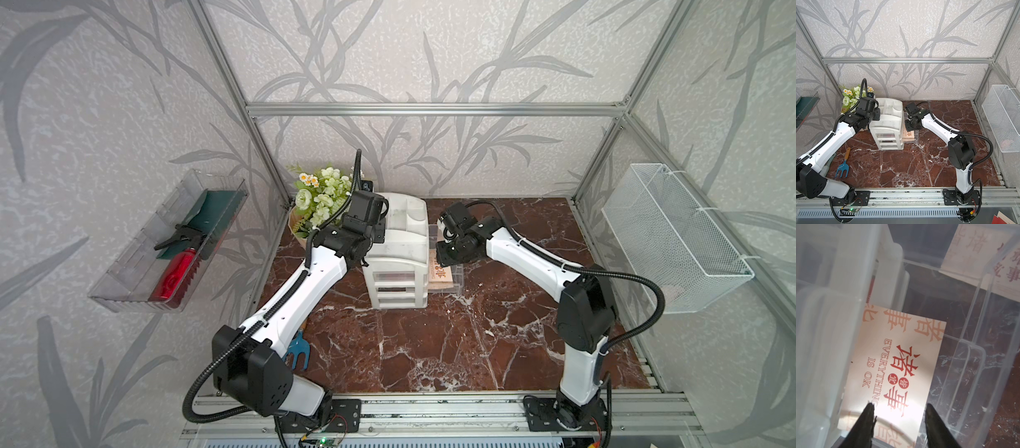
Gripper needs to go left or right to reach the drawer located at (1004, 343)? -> right
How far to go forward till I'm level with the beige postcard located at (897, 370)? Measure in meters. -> 0.049
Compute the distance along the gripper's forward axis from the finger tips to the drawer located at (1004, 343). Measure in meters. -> 0.104
